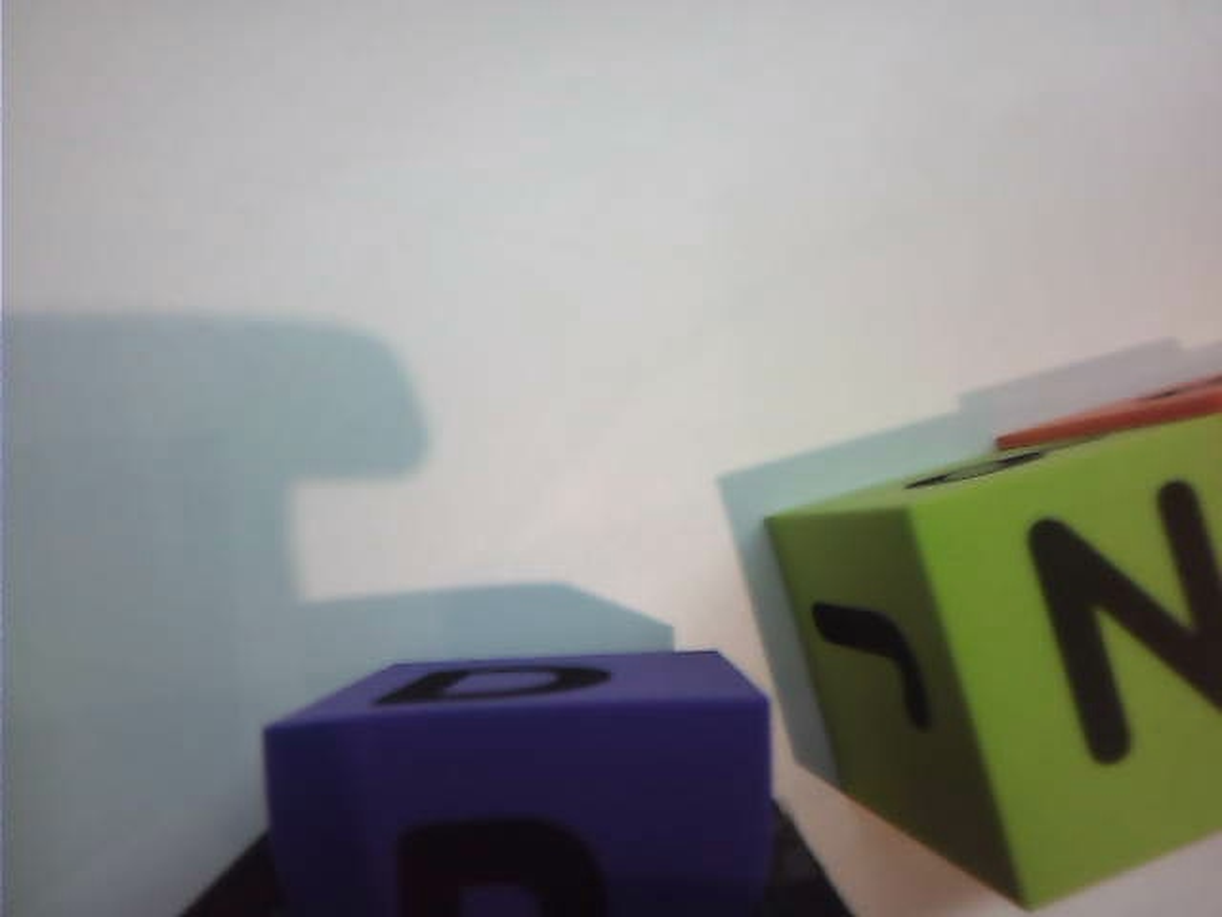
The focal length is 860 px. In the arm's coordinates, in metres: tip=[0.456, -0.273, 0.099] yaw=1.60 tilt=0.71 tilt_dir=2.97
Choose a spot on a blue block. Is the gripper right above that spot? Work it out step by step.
Blue block: at (575, 784)
Going straight down, the gripper lands at: (542, 808)
Offset right in the image ≈ 0.001 m
Offset up in the image ≈ 0.006 m
Image right, in the arm's axes = (cos(yaw), sin(yaw)) = (cos(1.60), sin(1.60)) = (-0.029, 1.000)
Image up, in the arm's axes = (-sin(yaw), cos(yaw)) = (-1.000, -0.029)
Move = offset right · image right + offset up · image up = 0.001 · (-0.029, 1.000) + 0.006 · (-1.000, -0.029) = (-0.006, 0.001) m
Goal = tip + move = (0.456, -0.273) + (-0.006, 0.001) = (0.450, -0.272) m
Length of the move = √((-0.006)² + 0.001²) = 0.006 m
Lined up (within 0.02 m)? 0.006 < 0.02, so yes
